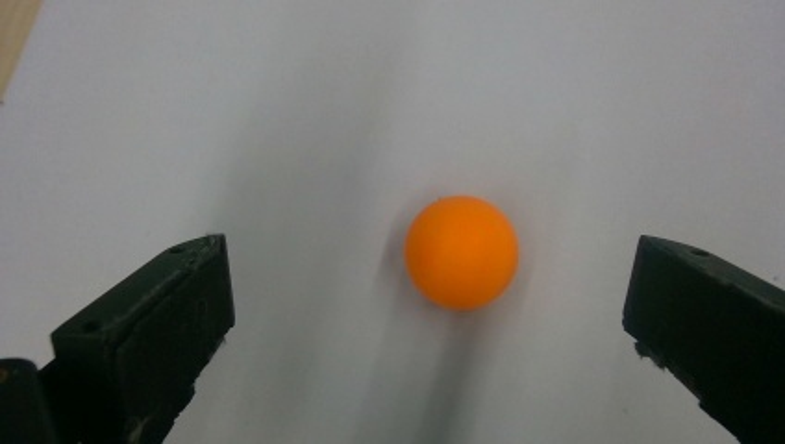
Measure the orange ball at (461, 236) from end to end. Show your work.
Real size ≈ 4.0 cm
Edge pixels: (461, 197), (461, 309)
Size in the image = 309 - 197 = 112 px
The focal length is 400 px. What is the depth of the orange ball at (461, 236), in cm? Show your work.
Distance from the camera = focal length · real size / size in the image = 400 · 4.0 / 112 = 14.3 cm
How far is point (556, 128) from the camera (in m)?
0.175
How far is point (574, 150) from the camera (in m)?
0.172
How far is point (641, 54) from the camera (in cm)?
17.4
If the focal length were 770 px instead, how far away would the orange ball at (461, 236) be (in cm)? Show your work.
Distance from the camera = focal length · real size / size in the image = 770 · 4.0 / 112 = 27.5 cm
